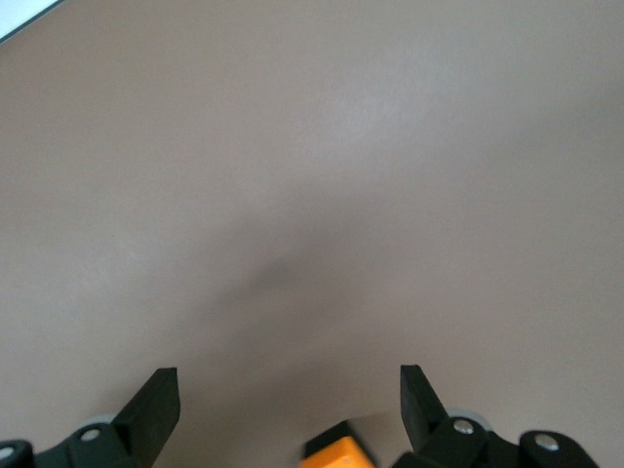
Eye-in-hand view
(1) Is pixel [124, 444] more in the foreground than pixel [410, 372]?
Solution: Yes.
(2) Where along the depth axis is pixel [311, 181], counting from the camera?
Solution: About 432 mm.
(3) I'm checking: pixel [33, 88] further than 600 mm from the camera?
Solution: No.
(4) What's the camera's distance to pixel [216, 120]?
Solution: About 426 mm.
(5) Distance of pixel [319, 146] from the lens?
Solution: About 424 mm.
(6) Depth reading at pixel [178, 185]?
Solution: About 443 mm.
